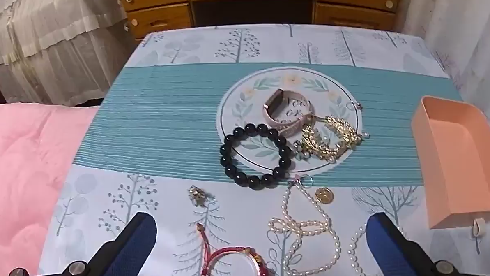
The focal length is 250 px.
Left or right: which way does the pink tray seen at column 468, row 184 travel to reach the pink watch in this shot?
left
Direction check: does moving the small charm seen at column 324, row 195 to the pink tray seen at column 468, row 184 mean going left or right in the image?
right
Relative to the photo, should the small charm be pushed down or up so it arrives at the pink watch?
up
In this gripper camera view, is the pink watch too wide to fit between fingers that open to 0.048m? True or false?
true
